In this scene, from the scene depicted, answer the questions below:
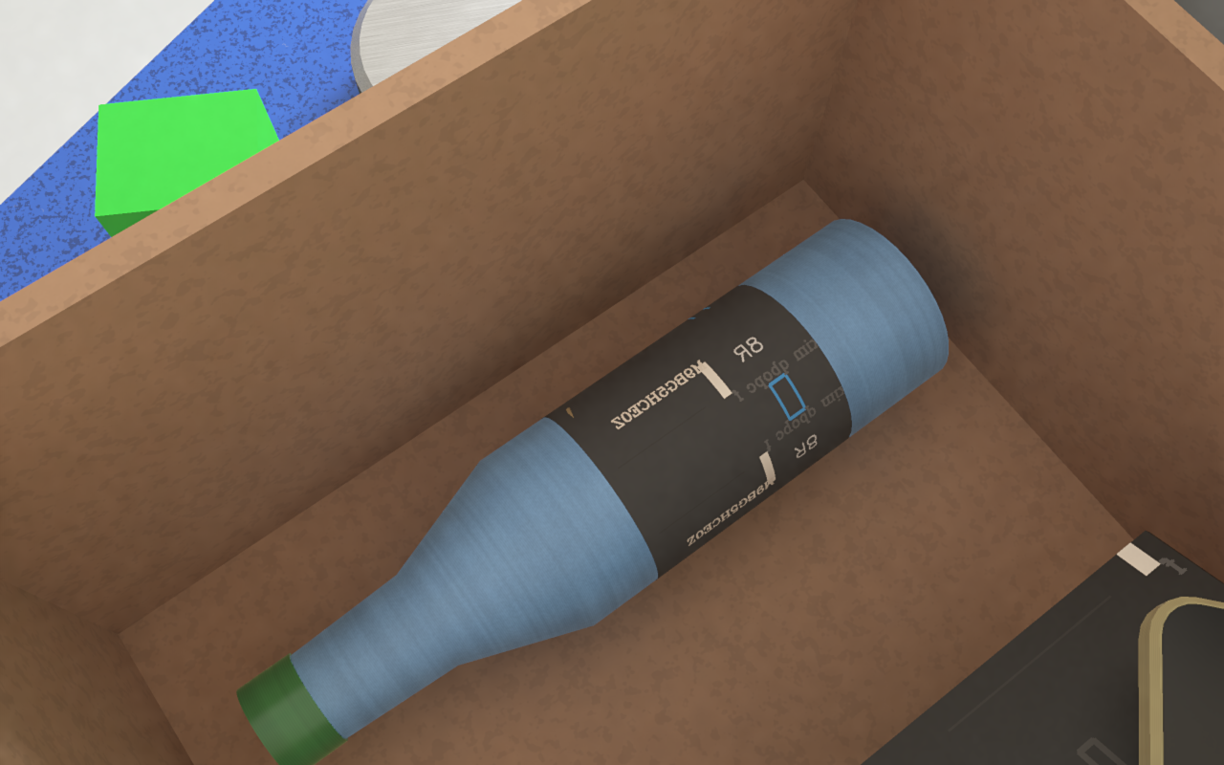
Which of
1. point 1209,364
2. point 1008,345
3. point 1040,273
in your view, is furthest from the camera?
point 1008,345

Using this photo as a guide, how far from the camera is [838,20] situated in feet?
1.151

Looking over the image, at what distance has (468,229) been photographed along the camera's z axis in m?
0.310

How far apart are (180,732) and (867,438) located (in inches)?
9.42

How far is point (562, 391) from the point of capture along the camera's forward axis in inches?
16.05

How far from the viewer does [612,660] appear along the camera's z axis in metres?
0.374

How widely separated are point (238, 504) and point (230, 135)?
0.361 ft

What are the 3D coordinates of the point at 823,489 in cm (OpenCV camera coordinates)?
(7.1, 3.5, 39.6)

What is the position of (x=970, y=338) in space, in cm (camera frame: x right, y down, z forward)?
(12.2, -1.5, 40.5)

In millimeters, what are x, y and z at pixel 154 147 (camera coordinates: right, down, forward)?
(-135, -69, 352)

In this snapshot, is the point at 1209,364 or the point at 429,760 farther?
the point at 429,760

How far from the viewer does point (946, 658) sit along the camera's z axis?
0.375 meters

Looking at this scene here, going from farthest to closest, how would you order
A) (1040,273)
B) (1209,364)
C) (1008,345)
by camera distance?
(1008,345)
(1040,273)
(1209,364)

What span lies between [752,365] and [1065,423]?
0.374 feet

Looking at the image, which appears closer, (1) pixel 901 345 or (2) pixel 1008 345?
(1) pixel 901 345

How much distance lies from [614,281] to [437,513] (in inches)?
3.84

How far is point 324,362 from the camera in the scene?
31.9cm

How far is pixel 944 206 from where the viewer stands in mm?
372

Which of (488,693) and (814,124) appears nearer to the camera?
(488,693)

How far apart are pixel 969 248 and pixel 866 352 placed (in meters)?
0.053

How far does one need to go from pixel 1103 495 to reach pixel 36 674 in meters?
0.319

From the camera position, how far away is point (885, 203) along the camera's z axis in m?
0.400

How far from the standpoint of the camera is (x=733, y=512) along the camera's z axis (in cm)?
35.3
